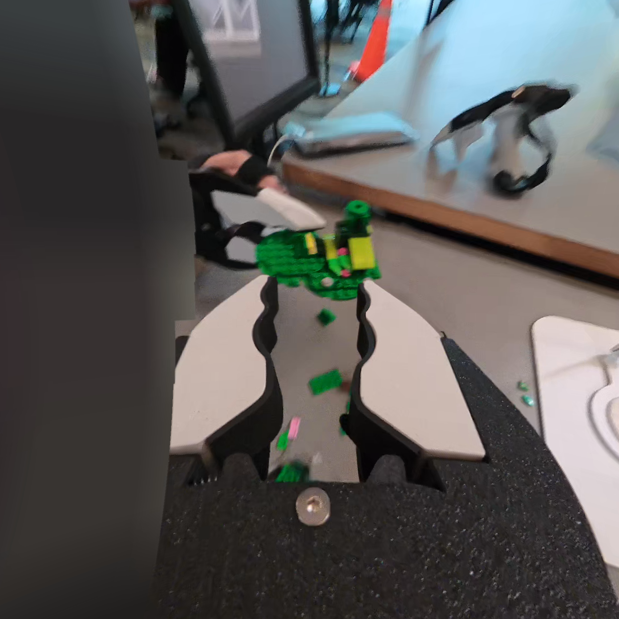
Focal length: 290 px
Prompt: Quick one: the green plate at (325, 381) or the build at (316, 261), which is farther out from the camera? Reply in plain English.
Response: In this photo, of the build at (316, 261) and the green plate at (325, 381), the more distant one is the green plate.

Prompt: Quick one: the small green brick at (325, 317) or the surface at (371, 254), which is farther out from the camera? Reply in plain English.
Response: In this photo, of the surface at (371, 254) and the small green brick at (325, 317), the more distant one is the small green brick at (325, 317).

Prompt: Quick one: the surface at (618, 337) or the surface at (495, 453), which is farther out from the camera? Reply in plain English.
Response: In this photo, of the surface at (495, 453) and the surface at (618, 337), the more distant one is the surface at (618, 337).

Prompt: Quick one: the surface at (227, 73) or the surface at (388, 302), which is farther out from the camera? Reply in plain English.
Response: In this photo, of the surface at (388, 302) and the surface at (227, 73), the more distant one is the surface at (227, 73).

Prompt: For the log: distance between the small green brick at (325, 317) and the green plate at (325, 381)? Reply in plain English.
Response: Measured point to point, the small green brick at (325, 317) and the green plate at (325, 381) are 7.7 cm apart.

Prompt: For this image, is the surface at (340, 348) less than 20 cm away from the camera?
Response: No.

